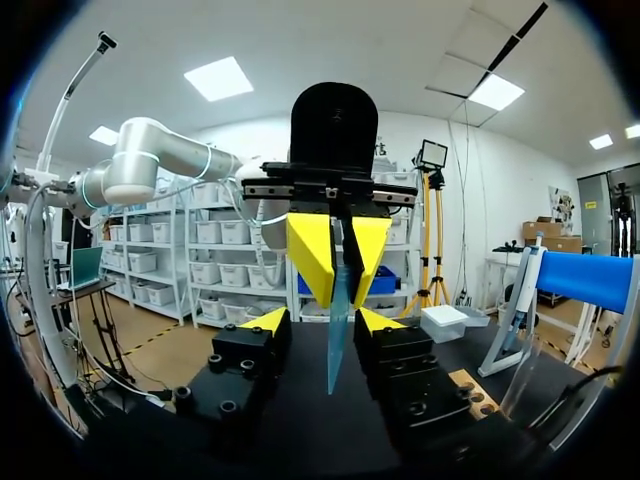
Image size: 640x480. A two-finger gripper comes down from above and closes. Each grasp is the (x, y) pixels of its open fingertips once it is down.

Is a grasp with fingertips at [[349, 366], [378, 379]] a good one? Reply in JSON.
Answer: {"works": false, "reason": "misses"}

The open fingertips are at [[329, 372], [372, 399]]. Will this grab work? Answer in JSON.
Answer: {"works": false, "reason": "misses"}

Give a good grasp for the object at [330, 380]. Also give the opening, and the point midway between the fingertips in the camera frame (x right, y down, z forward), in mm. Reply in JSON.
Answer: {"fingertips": [[302, 396], [352, 381]], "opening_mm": 40, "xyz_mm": [3, 113, 122]}

